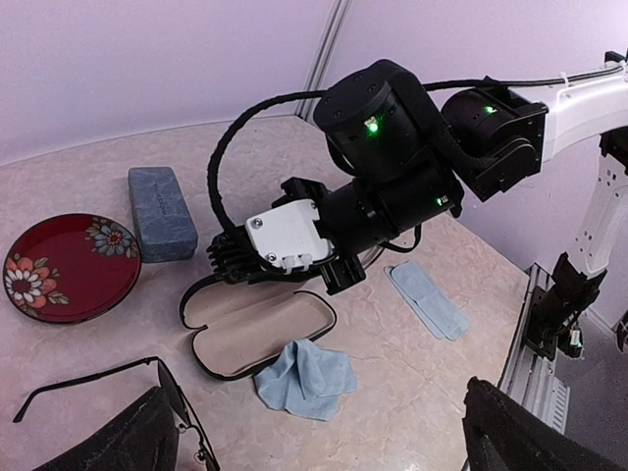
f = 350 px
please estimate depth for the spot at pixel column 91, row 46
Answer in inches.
Estimated at 16.1 in.
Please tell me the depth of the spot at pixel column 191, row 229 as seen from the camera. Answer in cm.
Looks like 37.9 cm.
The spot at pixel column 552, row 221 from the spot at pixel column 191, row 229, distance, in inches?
The distance is about 28.2 in.
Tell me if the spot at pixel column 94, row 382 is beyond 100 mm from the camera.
yes
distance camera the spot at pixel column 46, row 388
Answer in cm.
The depth is 21.1 cm.
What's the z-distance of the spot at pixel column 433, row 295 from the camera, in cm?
Approximately 48.1 cm.
